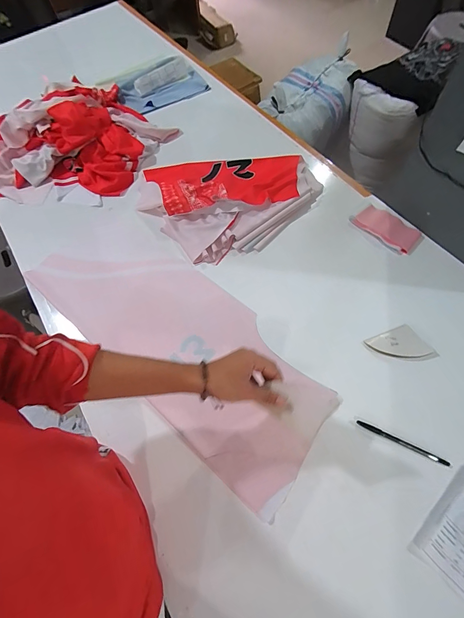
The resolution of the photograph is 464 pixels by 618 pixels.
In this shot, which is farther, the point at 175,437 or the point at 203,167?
the point at 203,167

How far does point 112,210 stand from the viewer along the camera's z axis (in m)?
0.804

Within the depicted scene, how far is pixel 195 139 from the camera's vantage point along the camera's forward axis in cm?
88.6

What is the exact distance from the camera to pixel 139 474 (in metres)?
0.526

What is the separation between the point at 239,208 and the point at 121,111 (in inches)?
20.68

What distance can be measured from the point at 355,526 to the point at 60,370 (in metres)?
0.477

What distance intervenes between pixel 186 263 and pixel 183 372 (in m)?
0.342

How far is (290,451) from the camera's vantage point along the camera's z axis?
51.2 cm

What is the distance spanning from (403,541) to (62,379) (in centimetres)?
52.8

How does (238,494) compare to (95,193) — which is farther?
(95,193)

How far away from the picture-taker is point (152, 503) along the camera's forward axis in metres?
0.505

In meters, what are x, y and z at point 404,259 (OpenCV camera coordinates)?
(0.368, -0.105, 0.663)

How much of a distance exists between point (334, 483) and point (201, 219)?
59.1cm

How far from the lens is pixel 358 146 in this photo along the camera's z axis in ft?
4.173

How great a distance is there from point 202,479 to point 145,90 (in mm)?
1071

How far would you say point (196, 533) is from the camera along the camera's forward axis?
47.9cm

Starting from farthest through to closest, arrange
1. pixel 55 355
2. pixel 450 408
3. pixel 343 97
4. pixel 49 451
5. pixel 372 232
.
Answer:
pixel 343 97
pixel 372 232
pixel 450 408
pixel 55 355
pixel 49 451

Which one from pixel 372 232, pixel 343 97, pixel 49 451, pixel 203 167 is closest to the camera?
pixel 49 451

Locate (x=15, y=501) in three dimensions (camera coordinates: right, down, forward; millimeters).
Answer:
(-174, 154, 250)

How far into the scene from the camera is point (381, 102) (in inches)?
43.40

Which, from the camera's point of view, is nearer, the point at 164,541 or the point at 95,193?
the point at 164,541

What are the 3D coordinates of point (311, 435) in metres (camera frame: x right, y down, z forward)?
(0.132, 0.210, 0.516)

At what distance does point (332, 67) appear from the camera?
3.913 ft
